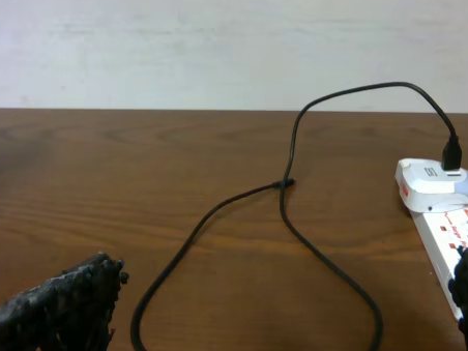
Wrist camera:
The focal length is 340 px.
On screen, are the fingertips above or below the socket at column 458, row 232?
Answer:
below
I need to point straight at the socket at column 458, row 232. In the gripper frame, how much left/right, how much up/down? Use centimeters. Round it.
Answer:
right by 16 / down by 11
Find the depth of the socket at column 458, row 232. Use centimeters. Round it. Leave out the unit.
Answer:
30
